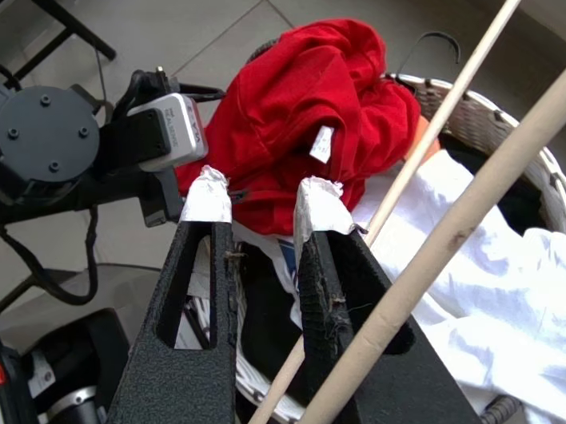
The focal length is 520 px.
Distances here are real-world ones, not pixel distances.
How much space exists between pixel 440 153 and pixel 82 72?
1.104 metres

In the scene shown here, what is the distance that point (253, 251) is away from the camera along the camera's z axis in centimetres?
57.9

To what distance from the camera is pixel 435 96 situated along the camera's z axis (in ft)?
1.766

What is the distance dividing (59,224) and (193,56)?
0.500 m

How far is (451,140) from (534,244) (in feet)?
0.519

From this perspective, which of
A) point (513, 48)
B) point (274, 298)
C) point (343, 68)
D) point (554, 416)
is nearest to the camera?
point (554, 416)

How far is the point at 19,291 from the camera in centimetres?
82.7

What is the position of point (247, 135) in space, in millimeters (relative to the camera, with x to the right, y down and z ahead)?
(-35, -72, 488)

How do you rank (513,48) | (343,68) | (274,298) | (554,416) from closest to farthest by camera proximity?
(554,416)
(343,68)
(274,298)
(513,48)

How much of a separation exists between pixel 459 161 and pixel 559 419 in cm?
24.4

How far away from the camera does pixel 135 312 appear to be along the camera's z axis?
0.673 m

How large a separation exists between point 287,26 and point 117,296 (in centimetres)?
67.1

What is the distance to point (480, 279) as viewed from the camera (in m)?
0.426

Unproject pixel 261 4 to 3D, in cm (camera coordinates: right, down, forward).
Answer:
(-4.9, -45.0, 112.9)

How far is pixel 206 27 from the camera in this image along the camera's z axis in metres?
1.175

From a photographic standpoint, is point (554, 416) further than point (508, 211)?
No

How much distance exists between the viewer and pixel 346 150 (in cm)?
44.5

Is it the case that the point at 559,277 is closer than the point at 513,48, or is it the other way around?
the point at 559,277

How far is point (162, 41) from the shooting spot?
1226 mm

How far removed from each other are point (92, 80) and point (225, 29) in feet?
1.288

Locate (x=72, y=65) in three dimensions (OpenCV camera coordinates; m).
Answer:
(-0.568, -0.397, 1.345)

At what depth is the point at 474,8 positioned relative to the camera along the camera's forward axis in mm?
915
